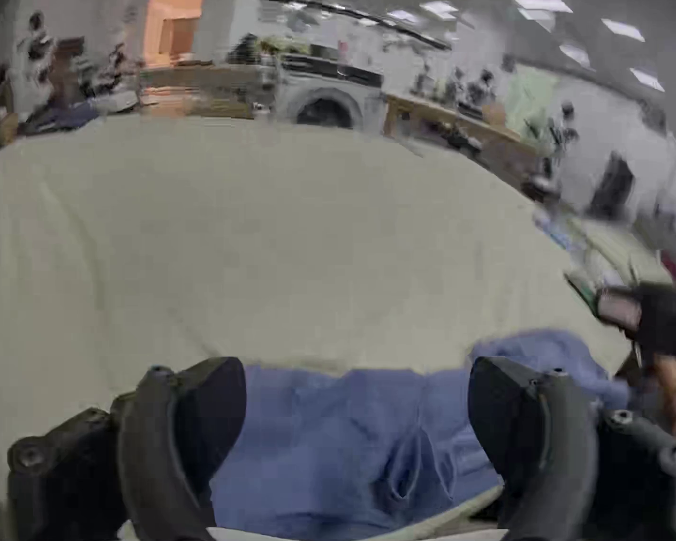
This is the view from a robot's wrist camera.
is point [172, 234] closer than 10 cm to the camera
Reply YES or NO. NO
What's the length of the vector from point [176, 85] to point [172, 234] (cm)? ~134.9 cm
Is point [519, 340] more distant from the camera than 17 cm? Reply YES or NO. YES
